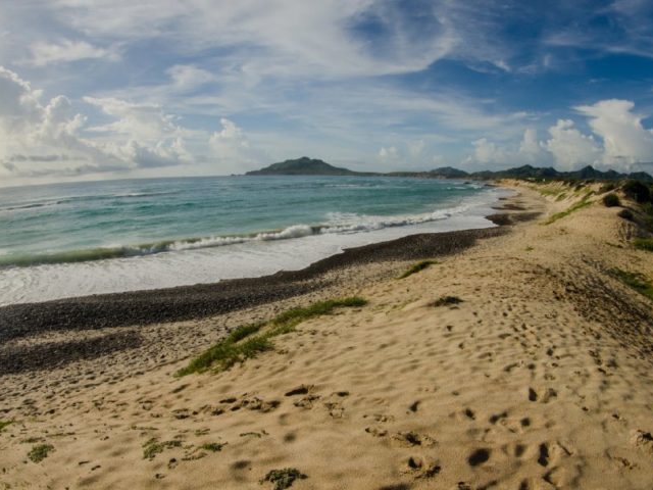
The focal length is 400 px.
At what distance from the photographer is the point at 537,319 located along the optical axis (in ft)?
32.5

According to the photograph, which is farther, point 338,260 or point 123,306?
point 338,260

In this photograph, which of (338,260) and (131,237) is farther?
(131,237)

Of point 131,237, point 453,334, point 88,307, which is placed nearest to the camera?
point 453,334

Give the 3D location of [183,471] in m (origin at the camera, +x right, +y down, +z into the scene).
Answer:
(-1.63, 2.57, 4.60)

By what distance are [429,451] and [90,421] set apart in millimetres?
5807

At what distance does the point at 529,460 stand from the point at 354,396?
261 centimetres

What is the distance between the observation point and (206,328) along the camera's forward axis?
1409 centimetres

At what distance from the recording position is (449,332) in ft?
29.6

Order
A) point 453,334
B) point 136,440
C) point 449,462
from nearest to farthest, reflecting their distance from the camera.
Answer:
point 449,462 → point 136,440 → point 453,334

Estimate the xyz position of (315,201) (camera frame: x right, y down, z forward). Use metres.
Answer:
(-1.73, -7.11, 66.16)

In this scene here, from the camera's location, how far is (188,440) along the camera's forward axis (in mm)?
5384

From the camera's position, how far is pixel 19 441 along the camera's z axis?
5933mm

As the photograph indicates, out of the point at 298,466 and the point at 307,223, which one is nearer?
the point at 298,466

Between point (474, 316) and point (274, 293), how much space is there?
1016 centimetres

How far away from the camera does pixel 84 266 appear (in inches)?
994

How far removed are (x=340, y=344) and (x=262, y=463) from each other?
4440mm

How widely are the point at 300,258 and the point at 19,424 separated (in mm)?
19038

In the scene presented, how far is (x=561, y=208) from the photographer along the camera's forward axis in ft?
167

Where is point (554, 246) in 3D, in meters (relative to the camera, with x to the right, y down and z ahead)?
(12.97, 0.10, 22.63)

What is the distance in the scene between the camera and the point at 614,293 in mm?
14036

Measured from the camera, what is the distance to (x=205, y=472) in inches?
179

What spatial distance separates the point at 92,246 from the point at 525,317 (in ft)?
102
